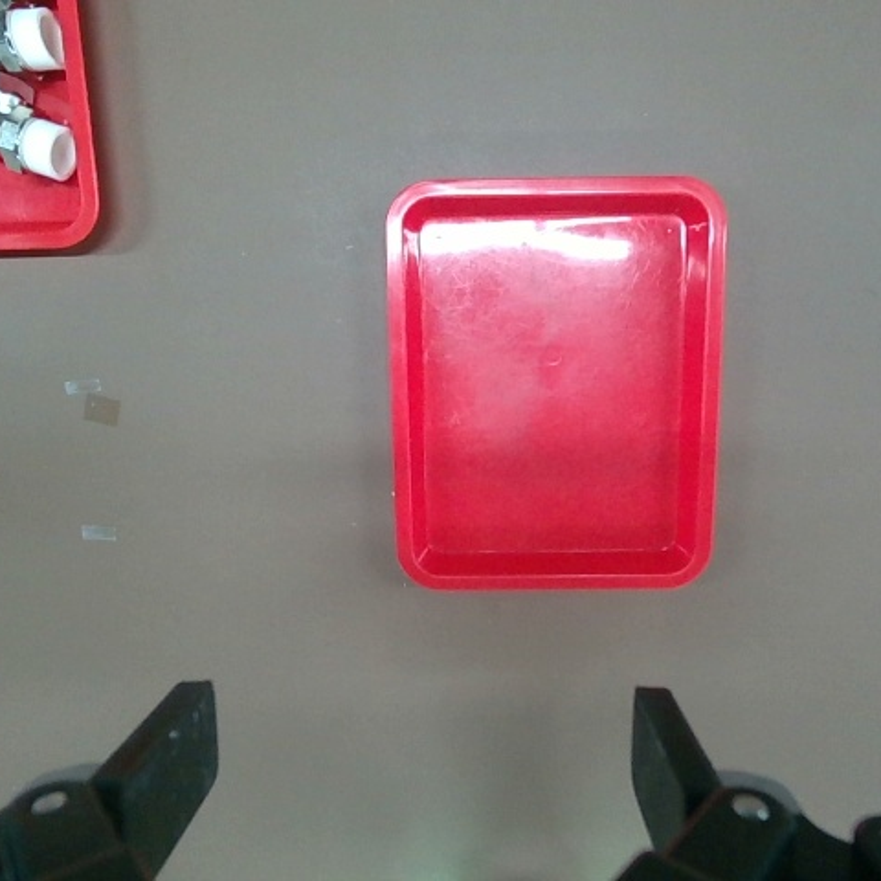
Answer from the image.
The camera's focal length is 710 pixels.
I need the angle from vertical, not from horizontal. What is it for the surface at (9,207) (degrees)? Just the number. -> 88
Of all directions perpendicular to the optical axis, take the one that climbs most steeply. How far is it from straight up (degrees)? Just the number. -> 79
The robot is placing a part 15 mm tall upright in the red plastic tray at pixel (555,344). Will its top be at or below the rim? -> Yep
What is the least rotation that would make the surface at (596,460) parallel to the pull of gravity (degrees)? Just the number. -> 90
